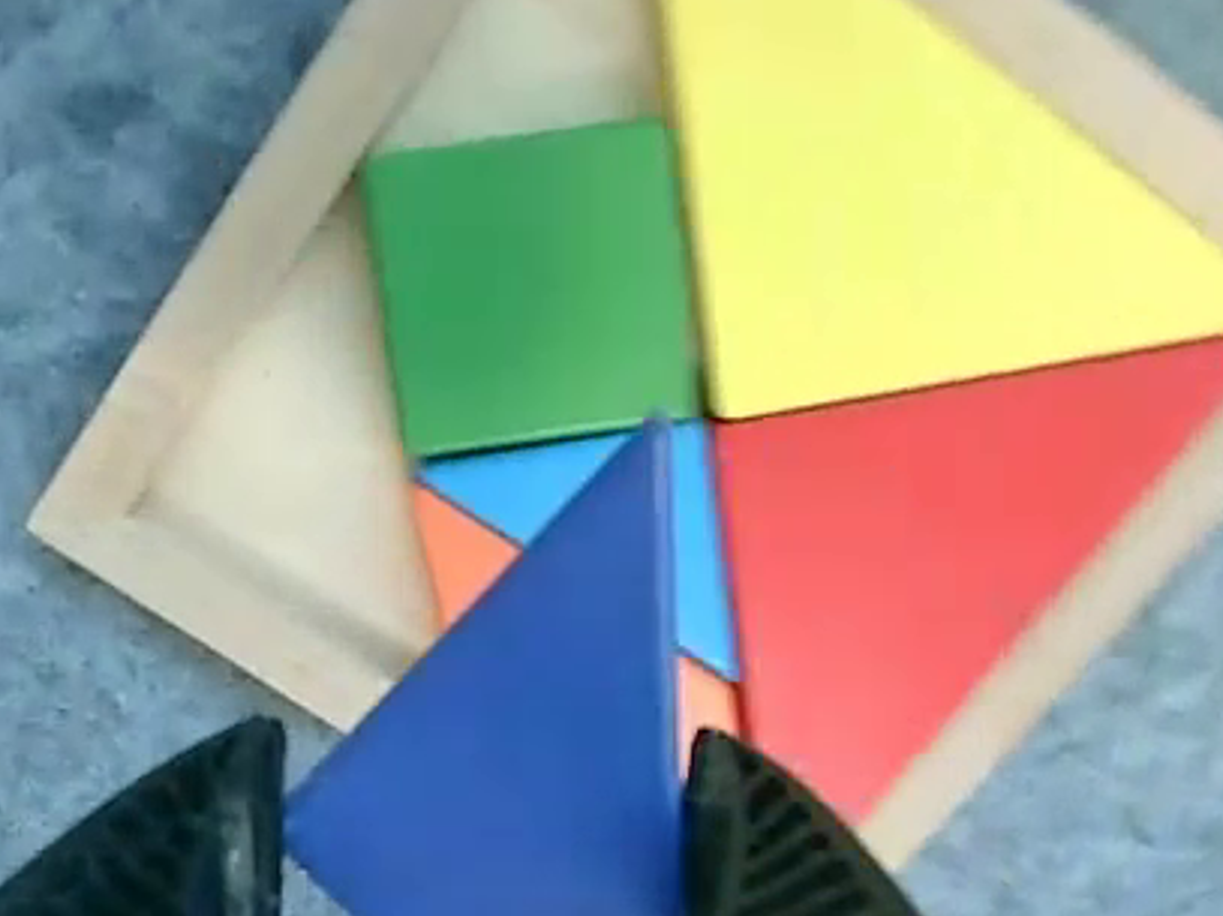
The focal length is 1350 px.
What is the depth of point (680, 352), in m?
0.16
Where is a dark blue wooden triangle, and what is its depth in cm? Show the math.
Position in the image: (536, 740)
Endpoints: (286, 823), (680, 818)
Size in the image = sqrt((680 - 286)**2 + (823 - 818)**2) = 394 px
True size ~ 3.3 cm
Distance from the camera = focal length * true size / size in the image = 1350 * 3.3 / 394 = 11.3 cm
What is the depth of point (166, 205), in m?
0.17
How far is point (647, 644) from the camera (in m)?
0.11
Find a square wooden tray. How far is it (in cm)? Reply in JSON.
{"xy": [274, 436], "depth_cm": 17.1}
